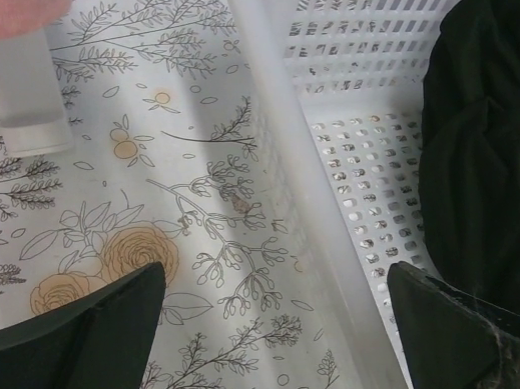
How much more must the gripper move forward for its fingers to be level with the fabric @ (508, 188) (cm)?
~6.5 cm
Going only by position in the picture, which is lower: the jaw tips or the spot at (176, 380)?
the spot at (176, 380)
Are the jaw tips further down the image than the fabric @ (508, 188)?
yes
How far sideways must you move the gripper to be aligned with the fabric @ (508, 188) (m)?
0.121 m right
